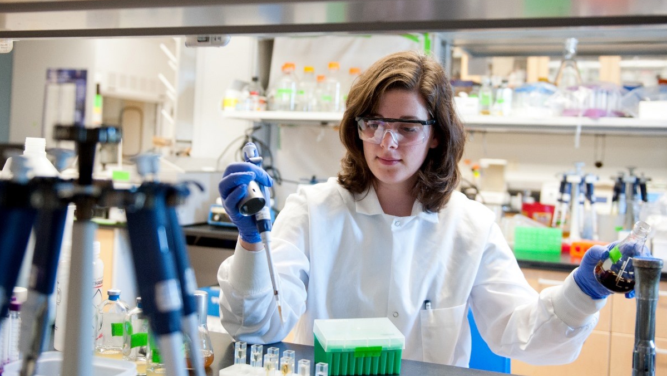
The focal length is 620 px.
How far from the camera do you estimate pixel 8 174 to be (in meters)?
0.94

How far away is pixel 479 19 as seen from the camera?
81cm

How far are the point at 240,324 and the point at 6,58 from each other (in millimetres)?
5264

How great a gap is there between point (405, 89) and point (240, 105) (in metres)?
2.18

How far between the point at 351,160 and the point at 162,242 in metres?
1.21

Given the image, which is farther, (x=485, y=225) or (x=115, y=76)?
(x=115, y=76)

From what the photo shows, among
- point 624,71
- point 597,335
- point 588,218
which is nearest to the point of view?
point 597,335

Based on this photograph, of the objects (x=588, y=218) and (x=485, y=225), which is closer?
(x=485, y=225)

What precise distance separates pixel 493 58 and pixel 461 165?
2.79ft

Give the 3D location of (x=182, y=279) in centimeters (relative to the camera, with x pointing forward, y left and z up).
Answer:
(67, 16, -10)

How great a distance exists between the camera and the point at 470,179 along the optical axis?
11.8 feet

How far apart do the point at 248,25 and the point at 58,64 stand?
5.15 metres

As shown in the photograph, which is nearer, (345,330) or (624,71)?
(345,330)

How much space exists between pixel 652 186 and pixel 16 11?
319cm

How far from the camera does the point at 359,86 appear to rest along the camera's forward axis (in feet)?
5.64

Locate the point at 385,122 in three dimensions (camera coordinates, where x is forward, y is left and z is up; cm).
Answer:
(160, -13, 17)

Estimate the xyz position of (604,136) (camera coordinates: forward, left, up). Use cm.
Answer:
(345, -149, 28)

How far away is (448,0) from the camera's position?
73 centimetres

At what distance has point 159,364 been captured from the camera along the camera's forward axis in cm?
111

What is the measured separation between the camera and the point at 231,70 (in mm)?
4269

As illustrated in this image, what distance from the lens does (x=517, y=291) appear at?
1612 mm

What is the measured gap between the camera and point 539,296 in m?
1.46

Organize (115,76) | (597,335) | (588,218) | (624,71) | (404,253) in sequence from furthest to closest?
1. (115,76)
2. (624,71)
3. (588,218)
4. (597,335)
5. (404,253)
